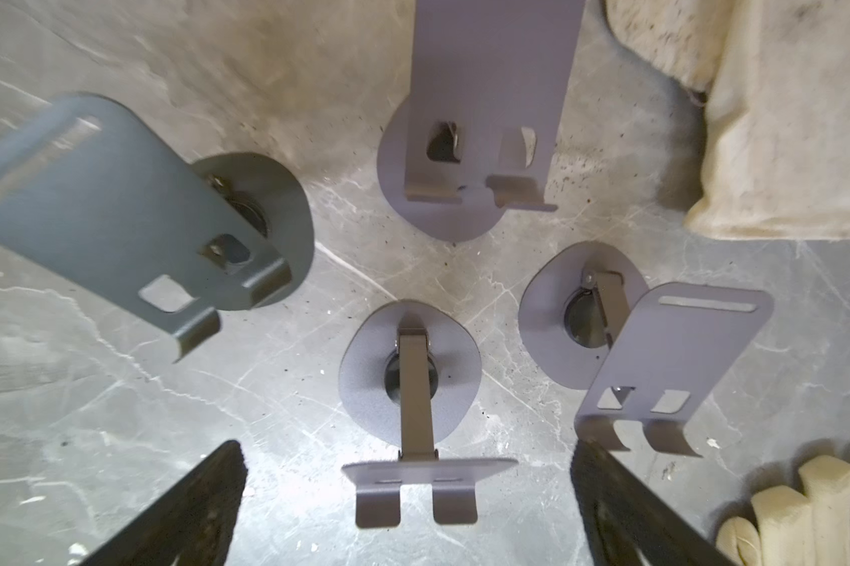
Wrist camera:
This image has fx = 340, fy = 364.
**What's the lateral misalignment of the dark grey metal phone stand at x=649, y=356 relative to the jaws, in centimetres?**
That's 11 cm to the right.

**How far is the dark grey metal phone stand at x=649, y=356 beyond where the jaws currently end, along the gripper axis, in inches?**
About 2 in.

